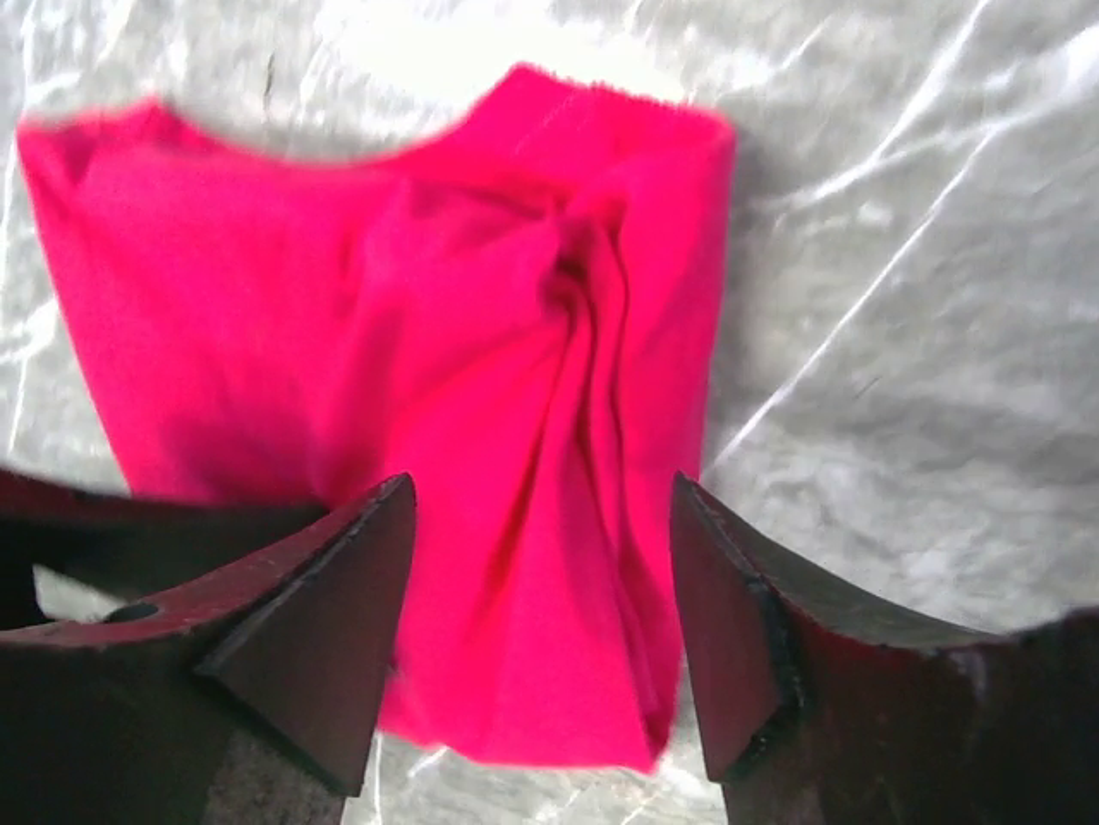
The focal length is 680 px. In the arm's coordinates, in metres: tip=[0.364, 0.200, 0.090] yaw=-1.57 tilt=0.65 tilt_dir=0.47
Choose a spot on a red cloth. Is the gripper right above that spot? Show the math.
Red cloth: pixel (474, 310)
Where the gripper would land: (603, 423)
Error right in the image: about -0.037 m
Error up in the image: about 0.032 m
Image right, in the arm's axes = (cos(yaw), sin(yaw)) = (cos(-1.57), sin(-1.57)) = (0.001, -1.000)
Image up, in the arm's axes = (-sin(yaw), cos(yaw)) = (1.000, 0.001)
Move = error right * image right + error up * image up = -0.037 * (0.001, -1.000) + 0.032 * (1.000, 0.001) = (0.032, 0.037) m
Target = tip + move = (0.364, 0.200) + (0.032, 0.037) = (0.396, 0.237) m
Length of the move = sqrt(0.032^2 + 0.037^2) = 0.049 m
Lined up (within 0.02 m)? 0.049 >= 0.02, so no
